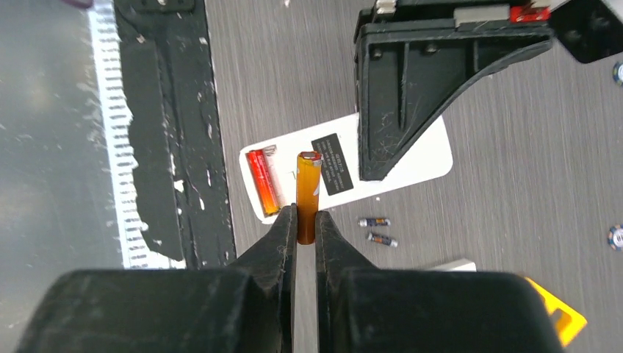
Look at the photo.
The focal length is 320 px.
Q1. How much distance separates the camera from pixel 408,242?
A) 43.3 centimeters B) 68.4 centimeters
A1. A

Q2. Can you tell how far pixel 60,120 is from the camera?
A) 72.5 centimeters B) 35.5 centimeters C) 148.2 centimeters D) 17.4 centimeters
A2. B

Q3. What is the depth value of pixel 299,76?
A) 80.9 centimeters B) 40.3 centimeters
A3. B

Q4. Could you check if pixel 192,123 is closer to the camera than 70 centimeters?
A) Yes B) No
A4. A

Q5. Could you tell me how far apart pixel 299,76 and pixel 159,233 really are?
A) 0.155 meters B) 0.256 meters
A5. B

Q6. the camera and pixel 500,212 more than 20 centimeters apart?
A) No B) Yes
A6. B

